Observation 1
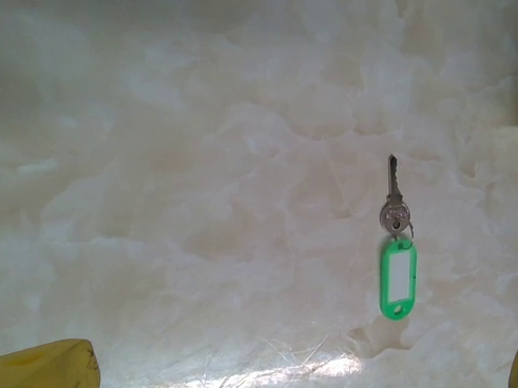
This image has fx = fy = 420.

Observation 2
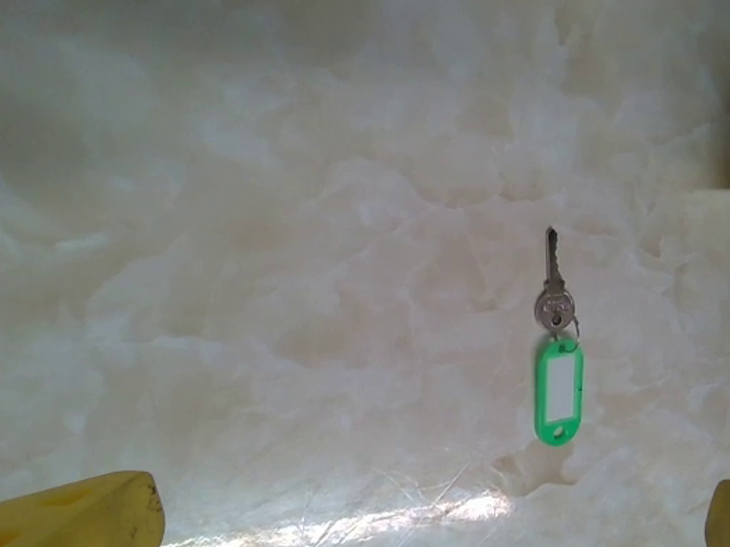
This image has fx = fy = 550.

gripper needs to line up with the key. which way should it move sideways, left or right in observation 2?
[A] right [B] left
A
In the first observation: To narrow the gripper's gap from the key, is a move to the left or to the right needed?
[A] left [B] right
B
